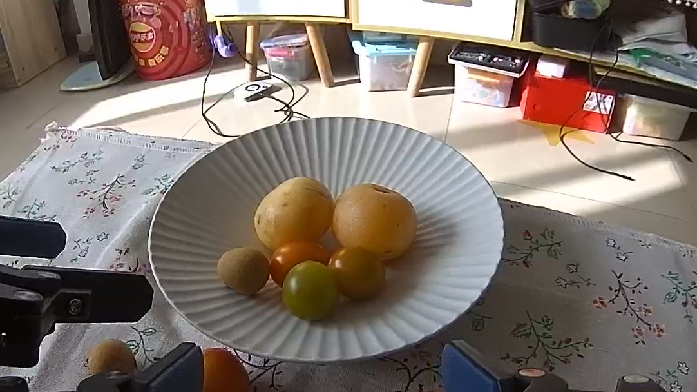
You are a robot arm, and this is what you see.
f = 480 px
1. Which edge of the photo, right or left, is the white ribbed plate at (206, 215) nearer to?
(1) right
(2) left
2
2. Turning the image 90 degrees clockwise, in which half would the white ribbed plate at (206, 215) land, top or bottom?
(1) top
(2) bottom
1
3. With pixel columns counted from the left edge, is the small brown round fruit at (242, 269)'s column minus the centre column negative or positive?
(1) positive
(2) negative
2
